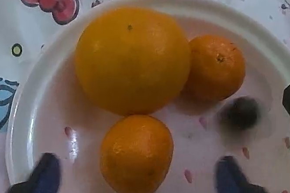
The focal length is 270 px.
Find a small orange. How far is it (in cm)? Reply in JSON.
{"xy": [136, 156], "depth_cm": 12.4}
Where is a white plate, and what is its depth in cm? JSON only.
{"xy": [31, 90], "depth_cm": 14.7}
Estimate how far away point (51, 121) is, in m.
0.153
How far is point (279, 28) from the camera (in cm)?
19.3
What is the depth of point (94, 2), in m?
0.188
